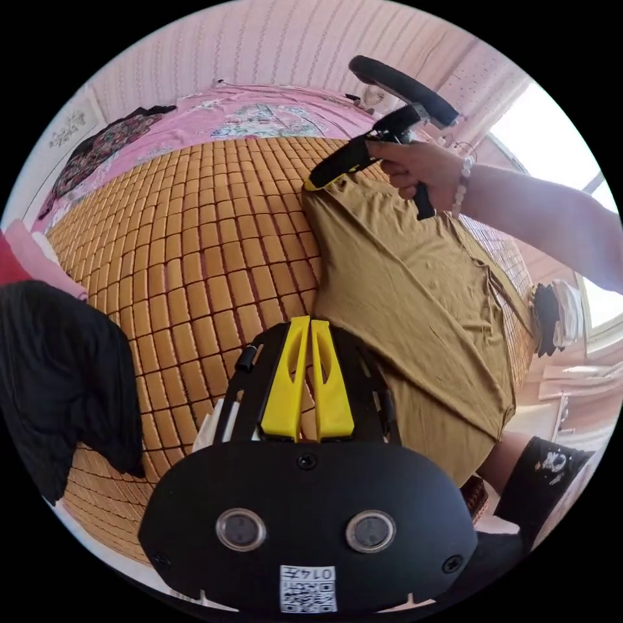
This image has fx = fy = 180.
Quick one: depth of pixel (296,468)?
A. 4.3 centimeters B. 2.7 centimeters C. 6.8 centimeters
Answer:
A
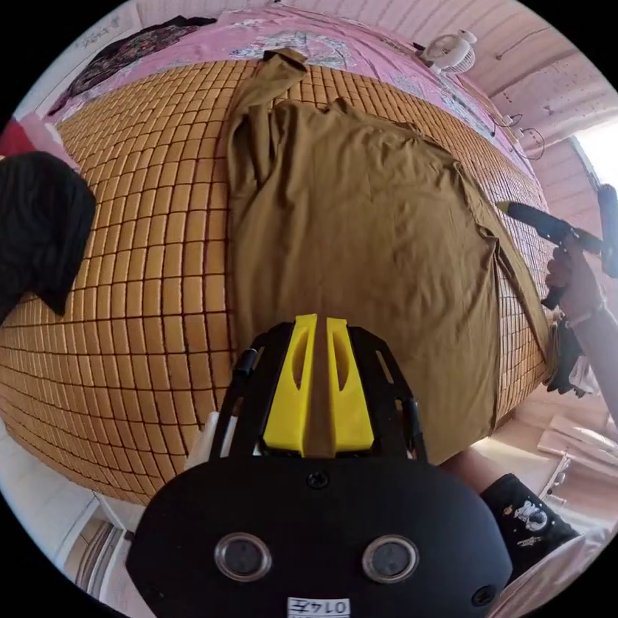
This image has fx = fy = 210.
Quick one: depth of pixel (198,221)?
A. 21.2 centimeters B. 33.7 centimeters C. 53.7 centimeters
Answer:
A
